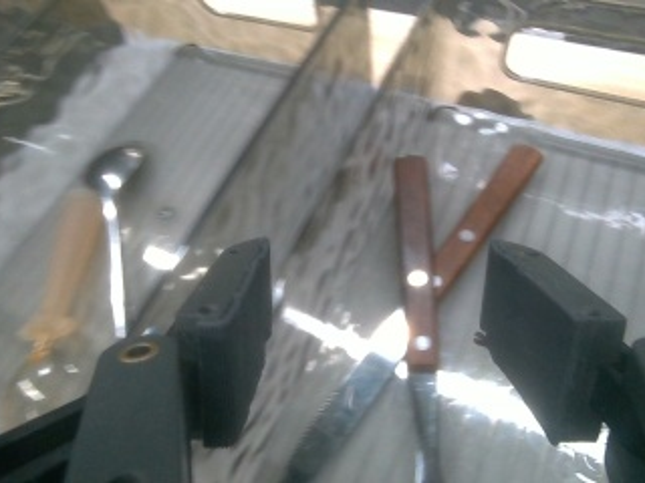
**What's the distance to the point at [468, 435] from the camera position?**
172 mm.

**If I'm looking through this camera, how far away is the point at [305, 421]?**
183 mm.

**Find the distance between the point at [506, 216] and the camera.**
215 mm.

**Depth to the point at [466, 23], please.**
207 mm.

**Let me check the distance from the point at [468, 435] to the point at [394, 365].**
40 mm.

